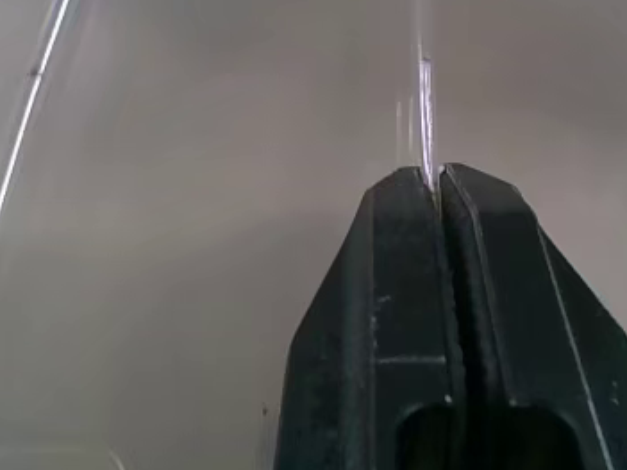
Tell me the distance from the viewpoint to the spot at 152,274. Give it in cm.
11.1
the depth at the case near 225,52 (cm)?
13.1
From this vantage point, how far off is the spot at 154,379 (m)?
0.102
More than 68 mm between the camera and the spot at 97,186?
yes
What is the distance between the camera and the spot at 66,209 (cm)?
11.5
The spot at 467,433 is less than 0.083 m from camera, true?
yes
